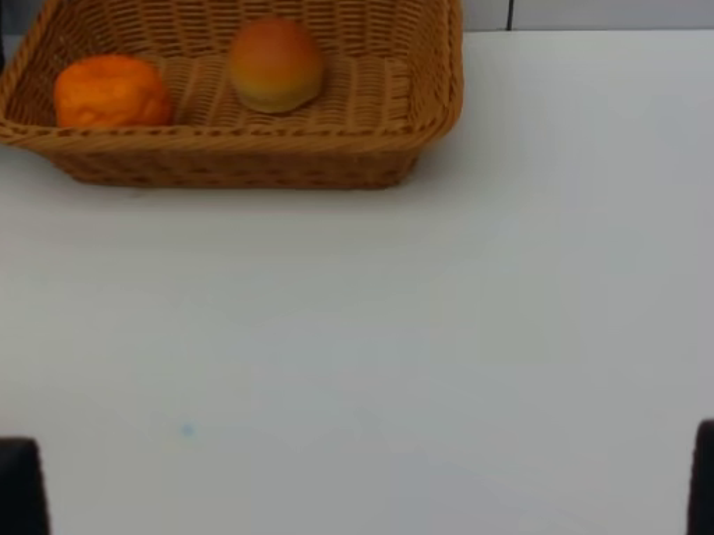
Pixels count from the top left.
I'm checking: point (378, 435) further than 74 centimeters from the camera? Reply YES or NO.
NO
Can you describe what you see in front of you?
I see a pale, mostly empty tabletop with a brown wicker basket at the upper left. Inside the basket are a bright orange, lumpy item and a golden-brown one that looks like a bread roll. Dark tips, probably my gripper's, show at the lower left and right edges.
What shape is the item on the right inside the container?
It is round, like a bun.
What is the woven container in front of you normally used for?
It's a basket, normally used for holding or serving things such as bread or fruit.
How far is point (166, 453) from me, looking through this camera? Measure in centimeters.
~42.1 centimeters
